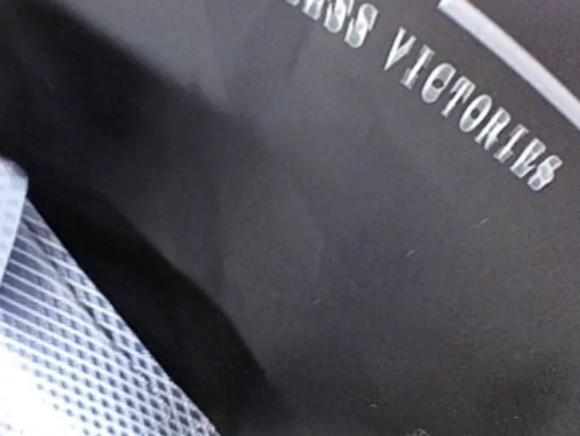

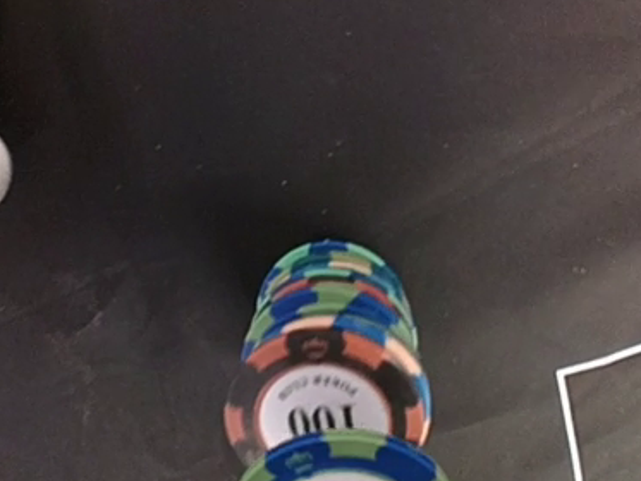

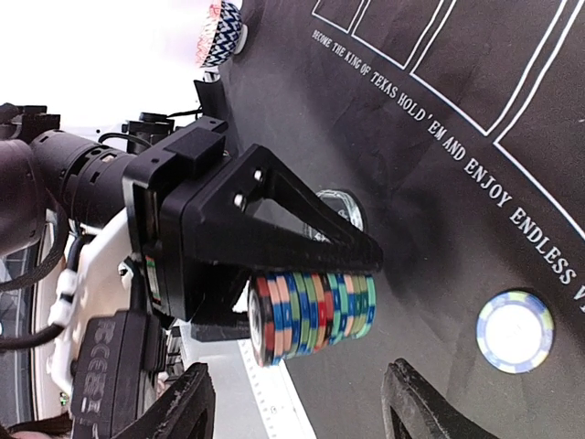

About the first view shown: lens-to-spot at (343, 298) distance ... 13 cm.
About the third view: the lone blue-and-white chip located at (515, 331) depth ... 11 cm.
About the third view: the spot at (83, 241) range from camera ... 10 cm.
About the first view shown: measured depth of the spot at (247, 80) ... 13 cm.
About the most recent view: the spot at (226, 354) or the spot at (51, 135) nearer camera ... The spot at (51, 135).
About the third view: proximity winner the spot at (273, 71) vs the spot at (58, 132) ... The spot at (58, 132).
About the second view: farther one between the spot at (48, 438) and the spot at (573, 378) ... The spot at (48, 438).
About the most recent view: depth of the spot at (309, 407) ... 24 cm.
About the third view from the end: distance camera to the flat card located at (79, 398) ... 11 cm.
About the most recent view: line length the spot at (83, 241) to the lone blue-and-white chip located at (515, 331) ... 18 cm.
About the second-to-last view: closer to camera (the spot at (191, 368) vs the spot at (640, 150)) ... The spot at (640, 150).
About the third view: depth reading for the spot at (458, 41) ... 14 cm.
